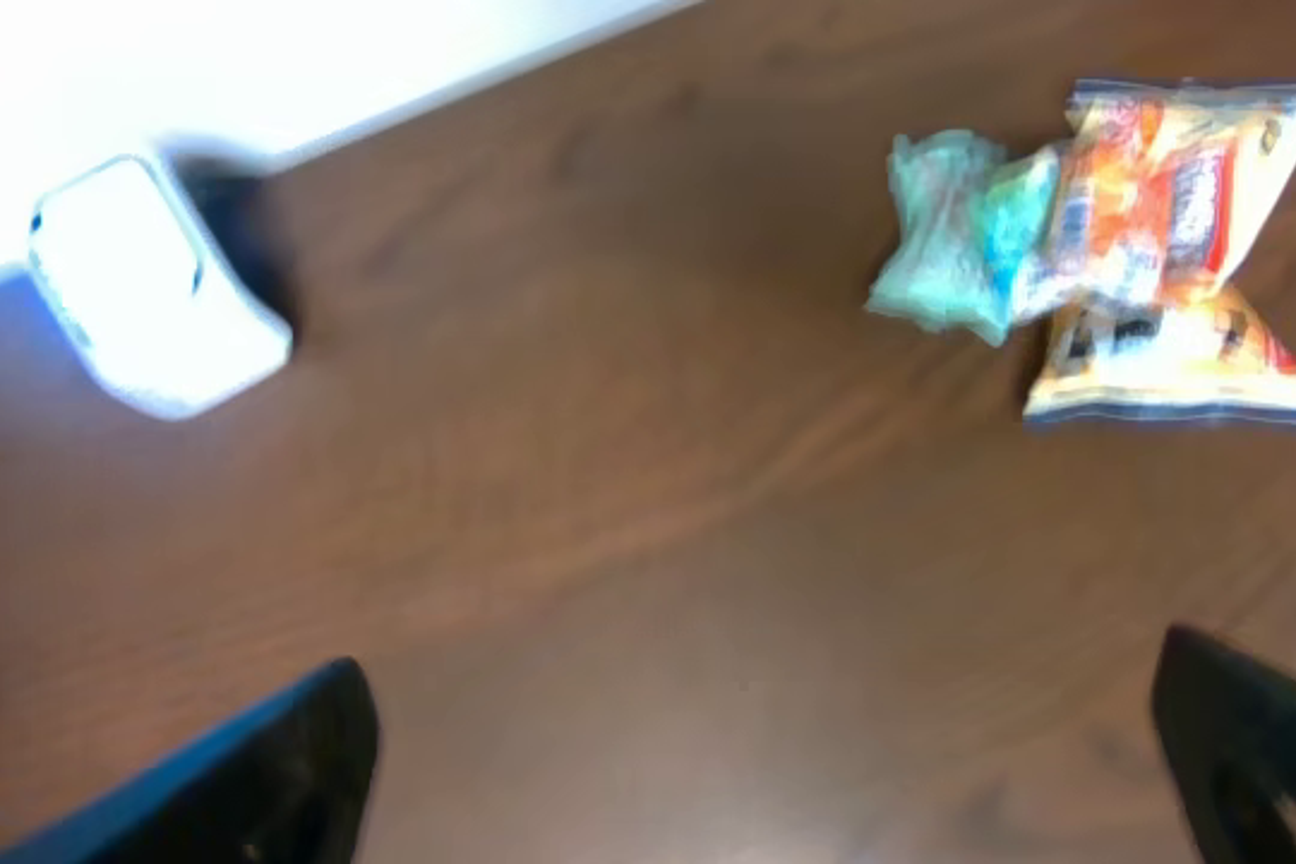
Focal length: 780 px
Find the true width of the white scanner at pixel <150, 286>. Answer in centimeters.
9.9 cm.
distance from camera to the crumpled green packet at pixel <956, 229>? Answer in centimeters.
44.6 cm.
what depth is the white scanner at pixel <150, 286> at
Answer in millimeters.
443 mm.
